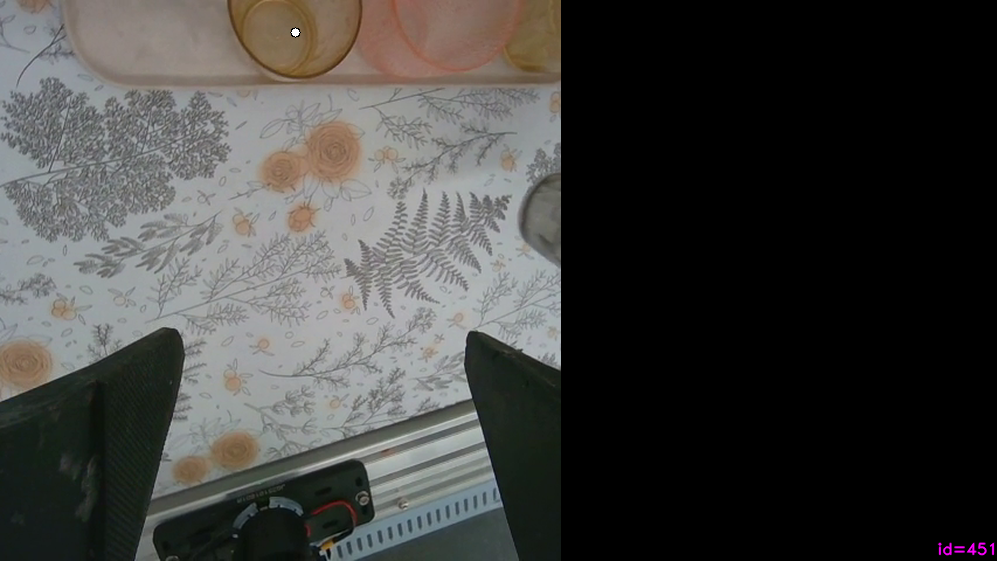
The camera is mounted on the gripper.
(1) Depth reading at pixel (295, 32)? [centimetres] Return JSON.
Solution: {"result_cm": 31.6}
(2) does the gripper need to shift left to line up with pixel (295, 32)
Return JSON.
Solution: {"result": true}
